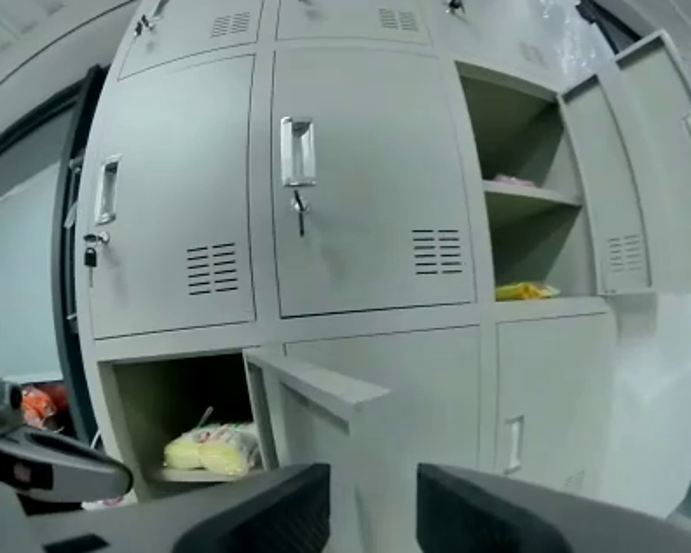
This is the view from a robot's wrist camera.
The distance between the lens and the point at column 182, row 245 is 32.4 centimeters.
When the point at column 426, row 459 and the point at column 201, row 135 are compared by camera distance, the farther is the point at column 201, row 135.
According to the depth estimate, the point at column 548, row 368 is 32.7 centimeters from the camera.
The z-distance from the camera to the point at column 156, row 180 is 33.4 centimeters.
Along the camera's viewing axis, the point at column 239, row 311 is 31.6 centimeters out.
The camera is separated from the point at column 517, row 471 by 30.0 centimeters.
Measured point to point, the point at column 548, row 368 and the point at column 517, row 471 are 18.3 centimeters apart.
